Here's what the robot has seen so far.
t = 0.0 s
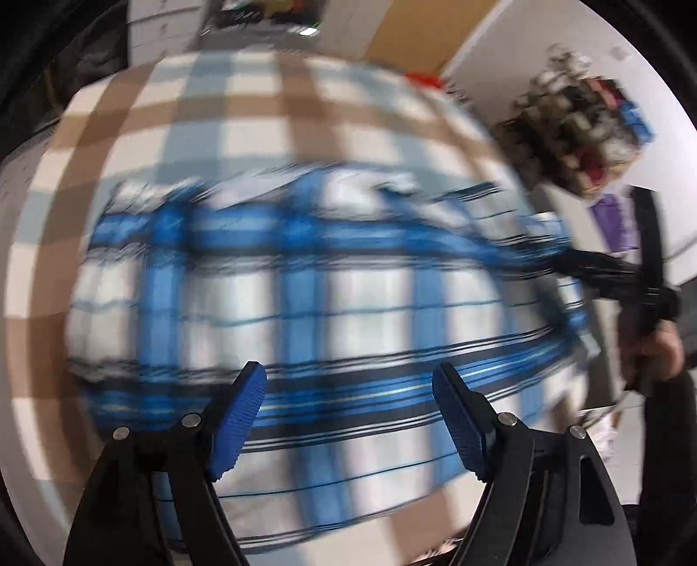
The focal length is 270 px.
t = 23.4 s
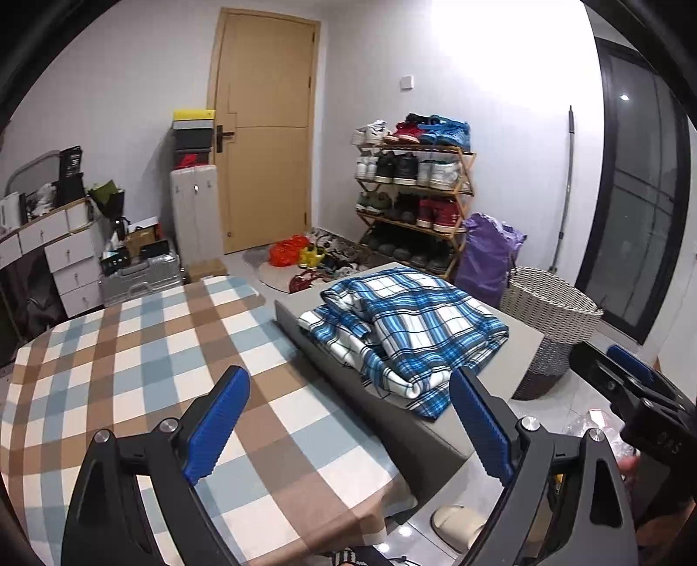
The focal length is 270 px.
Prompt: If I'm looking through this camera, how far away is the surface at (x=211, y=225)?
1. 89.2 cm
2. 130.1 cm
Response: 2. 130.1 cm

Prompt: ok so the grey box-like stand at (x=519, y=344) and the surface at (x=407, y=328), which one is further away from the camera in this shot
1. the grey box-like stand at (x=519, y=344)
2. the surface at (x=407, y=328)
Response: 1. the grey box-like stand at (x=519, y=344)

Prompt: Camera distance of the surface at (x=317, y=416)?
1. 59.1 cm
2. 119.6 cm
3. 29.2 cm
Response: 3. 29.2 cm

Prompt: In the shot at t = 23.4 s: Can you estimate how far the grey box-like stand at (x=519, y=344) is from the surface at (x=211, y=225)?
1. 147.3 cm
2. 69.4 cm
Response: 1. 147.3 cm

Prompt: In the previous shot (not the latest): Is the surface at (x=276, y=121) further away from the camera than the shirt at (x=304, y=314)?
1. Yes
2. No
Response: 1. Yes

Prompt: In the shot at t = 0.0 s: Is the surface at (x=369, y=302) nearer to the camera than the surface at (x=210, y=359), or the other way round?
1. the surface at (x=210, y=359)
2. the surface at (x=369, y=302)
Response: 1. the surface at (x=210, y=359)

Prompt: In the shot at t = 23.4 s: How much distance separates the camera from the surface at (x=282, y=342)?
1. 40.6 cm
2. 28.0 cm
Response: 1. 40.6 cm

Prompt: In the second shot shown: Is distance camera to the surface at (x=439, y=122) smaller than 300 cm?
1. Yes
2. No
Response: 1. Yes

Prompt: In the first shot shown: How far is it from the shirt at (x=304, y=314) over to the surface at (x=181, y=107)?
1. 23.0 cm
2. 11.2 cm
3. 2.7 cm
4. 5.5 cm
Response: 1. 23.0 cm

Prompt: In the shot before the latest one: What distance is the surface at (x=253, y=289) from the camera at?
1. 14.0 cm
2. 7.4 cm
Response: 1. 14.0 cm

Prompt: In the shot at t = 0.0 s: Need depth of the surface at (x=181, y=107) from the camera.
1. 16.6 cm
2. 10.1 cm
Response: 1. 16.6 cm

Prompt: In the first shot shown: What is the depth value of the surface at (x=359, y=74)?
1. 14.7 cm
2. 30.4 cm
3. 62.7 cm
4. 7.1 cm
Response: 2. 30.4 cm

